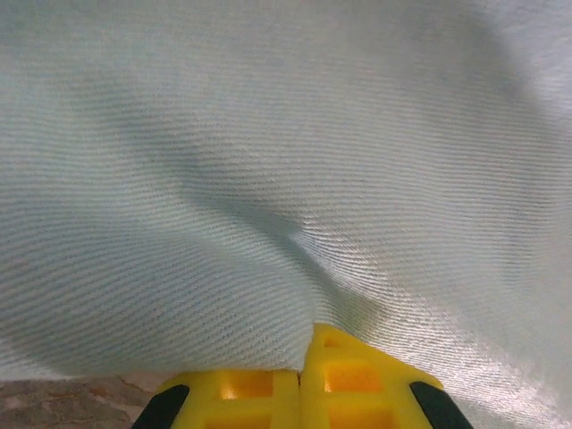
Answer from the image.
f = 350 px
Please report the distance between the lens and the spot at pixel column 504, row 301. Roughly is fine. Don't use digits.
Answer: Five inches.
Please report the distance between the lens and the spot at pixel column 306, row 98. Roughly is fine. Don't use digits.
Answer: Four inches.
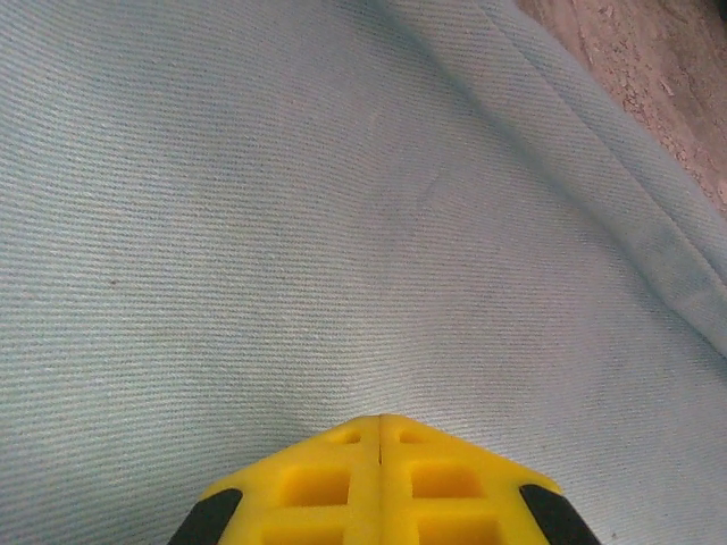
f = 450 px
Please report the distance between the lens and the spot at pixel column 67, row 57. Roughly is fine. Don't use digits.
Answer: Four inches.
Please report the distance between the lens and the spot at pixel column 469, row 312. Roughly is fine. Don't use digits.
Answer: Six inches.
